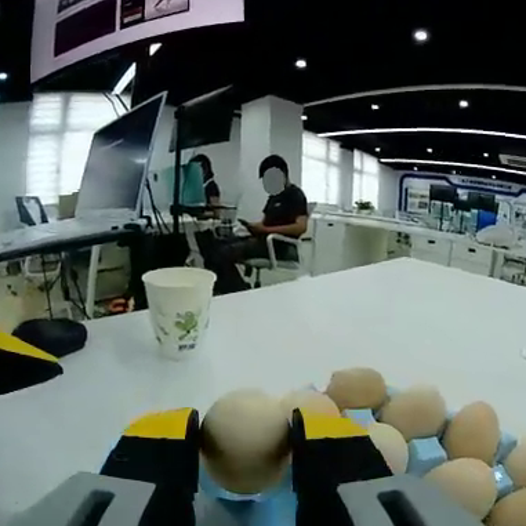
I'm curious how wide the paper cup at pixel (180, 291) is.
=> 0.057 m.
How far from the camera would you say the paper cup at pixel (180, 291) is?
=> 0.253 m.
